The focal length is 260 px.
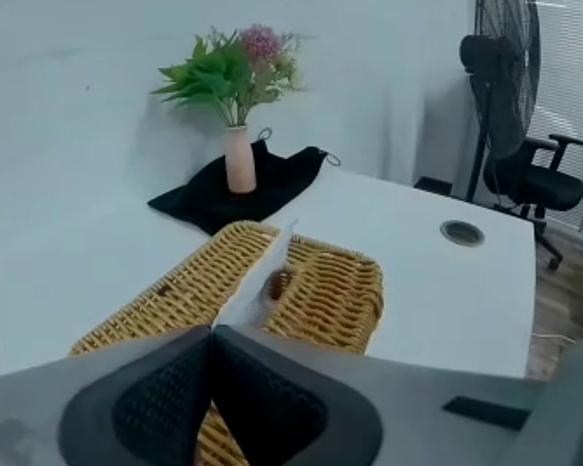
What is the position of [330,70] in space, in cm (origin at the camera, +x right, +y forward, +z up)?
(15.4, 79.0, 51.7)

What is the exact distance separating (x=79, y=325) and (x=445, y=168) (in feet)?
8.63

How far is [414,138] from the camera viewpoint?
179.7 cm

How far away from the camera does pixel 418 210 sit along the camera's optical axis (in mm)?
447

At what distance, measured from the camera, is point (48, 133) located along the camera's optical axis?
27.1 cm

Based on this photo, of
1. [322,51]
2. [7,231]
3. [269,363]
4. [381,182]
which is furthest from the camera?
[322,51]

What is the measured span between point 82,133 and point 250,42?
1.058 ft

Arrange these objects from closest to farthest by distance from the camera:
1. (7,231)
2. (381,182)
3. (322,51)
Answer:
(7,231)
(381,182)
(322,51)

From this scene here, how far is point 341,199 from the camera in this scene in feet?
1.57

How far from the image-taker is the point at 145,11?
1.026ft

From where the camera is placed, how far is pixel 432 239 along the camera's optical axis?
0.38m

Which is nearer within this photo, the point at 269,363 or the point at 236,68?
the point at 269,363

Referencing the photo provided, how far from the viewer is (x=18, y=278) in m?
0.25

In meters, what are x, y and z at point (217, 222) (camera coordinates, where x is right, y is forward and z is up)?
(-0.111, 0.390, 0.015)

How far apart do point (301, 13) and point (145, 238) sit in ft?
2.35

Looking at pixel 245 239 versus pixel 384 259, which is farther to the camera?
pixel 384 259

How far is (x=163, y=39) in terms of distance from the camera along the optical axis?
1.179 feet

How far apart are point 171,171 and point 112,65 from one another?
9.30 inches

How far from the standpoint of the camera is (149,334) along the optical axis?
0.14m

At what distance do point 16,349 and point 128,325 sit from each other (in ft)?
0.69

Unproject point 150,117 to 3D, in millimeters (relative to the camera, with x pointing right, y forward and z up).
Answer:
(-248, 403, 213)

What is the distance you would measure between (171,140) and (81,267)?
0.30 m

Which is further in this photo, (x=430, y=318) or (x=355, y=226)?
(x=355, y=226)
